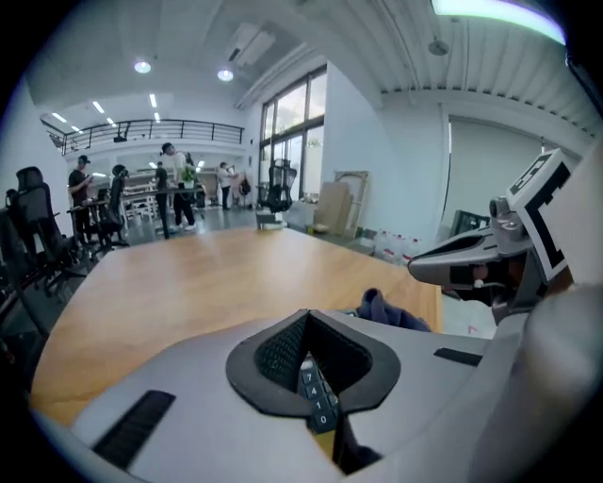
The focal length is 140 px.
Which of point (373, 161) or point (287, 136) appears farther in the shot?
point (287, 136)

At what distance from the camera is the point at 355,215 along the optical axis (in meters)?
2.407

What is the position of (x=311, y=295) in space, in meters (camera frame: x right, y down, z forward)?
(0.014, 0.134, 0.324)

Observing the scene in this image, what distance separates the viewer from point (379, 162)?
213.0cm

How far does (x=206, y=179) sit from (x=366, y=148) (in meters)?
6.024

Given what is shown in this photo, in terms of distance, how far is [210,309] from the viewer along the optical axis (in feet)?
0.806

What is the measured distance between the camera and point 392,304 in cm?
29.3

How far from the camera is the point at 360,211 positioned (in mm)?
2369

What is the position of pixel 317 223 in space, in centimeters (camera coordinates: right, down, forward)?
(23.8, -33.1, 286.1)

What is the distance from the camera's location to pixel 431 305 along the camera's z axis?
0.905 feet

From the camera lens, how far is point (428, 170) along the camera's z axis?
1.641m

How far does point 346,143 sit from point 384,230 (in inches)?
72.08

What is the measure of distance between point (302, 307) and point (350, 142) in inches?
119.59

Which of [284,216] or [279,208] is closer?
[279,208]

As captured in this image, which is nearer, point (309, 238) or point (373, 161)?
point (309, 238)

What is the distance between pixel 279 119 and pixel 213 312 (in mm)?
5893

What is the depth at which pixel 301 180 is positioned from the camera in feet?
12.714

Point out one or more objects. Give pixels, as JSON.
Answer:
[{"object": "cloth", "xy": [385, 310]}]
